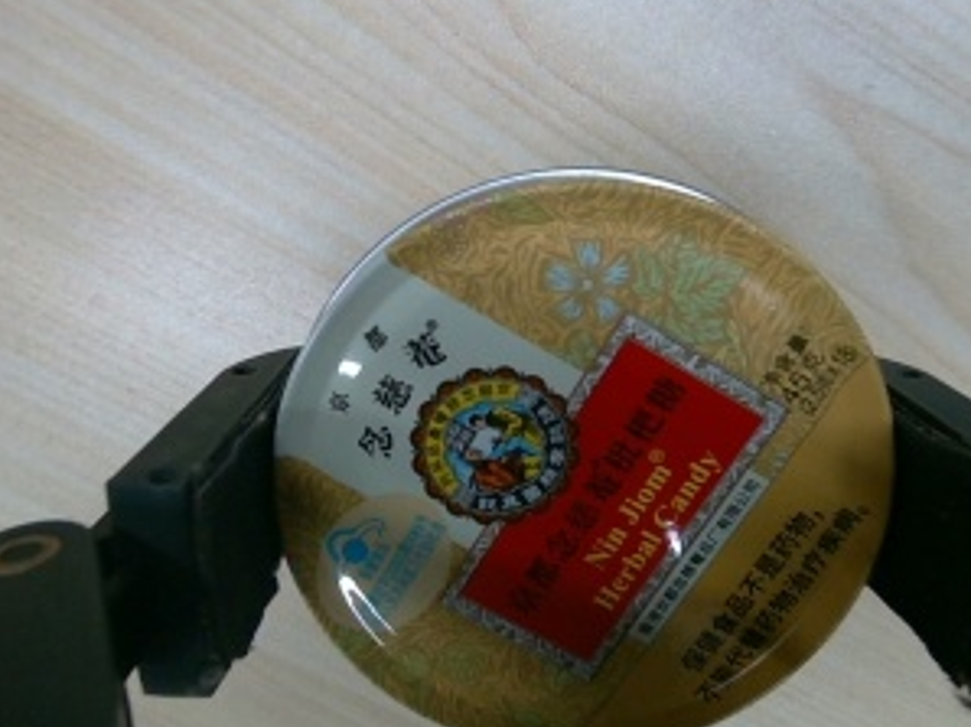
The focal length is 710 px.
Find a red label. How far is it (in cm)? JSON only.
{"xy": [571, 562], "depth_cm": 7.1}
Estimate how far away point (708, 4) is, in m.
0.117
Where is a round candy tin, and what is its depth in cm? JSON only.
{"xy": [584, 422], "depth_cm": 6.8}
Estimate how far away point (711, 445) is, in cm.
6.8
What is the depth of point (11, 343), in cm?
13.2
